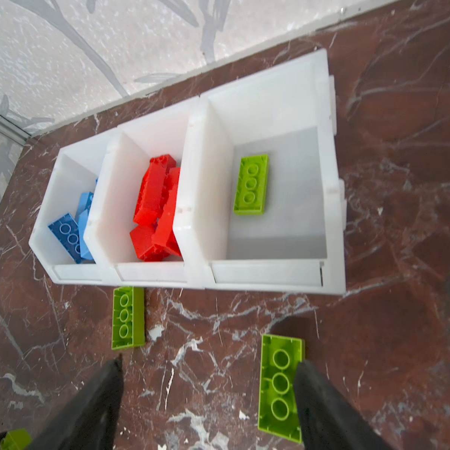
Prompt: quick one: does the green lego at (127, 321) move right or left to get to the green brick at (249, 200)? Format: JSON
Response: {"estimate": "right"}

Prompt: Judging by the image, which way, down or up, should the green brick at (249, 200) go to reach the green lego at (127, 321)? Format: JSON
Response: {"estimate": "down"}

